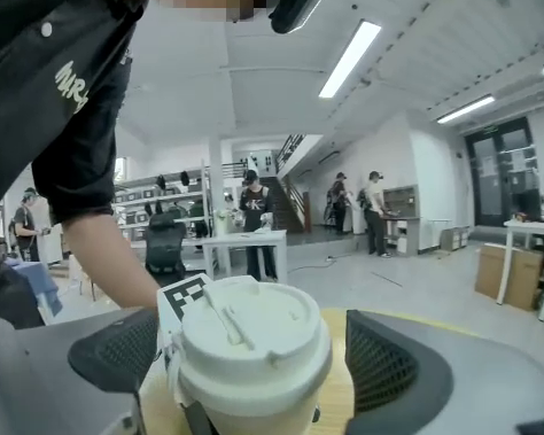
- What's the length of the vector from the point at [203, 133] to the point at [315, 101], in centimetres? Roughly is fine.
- ~226 centimetres
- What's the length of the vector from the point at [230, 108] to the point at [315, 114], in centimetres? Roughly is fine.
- ~178 centimetres
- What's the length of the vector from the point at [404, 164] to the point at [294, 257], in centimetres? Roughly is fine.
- ~294 centimetres
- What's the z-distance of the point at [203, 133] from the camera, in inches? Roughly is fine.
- It's 128 inches away.
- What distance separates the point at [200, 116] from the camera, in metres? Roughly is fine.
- Looks like 2.86 metres.
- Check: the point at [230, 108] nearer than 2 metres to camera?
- No.
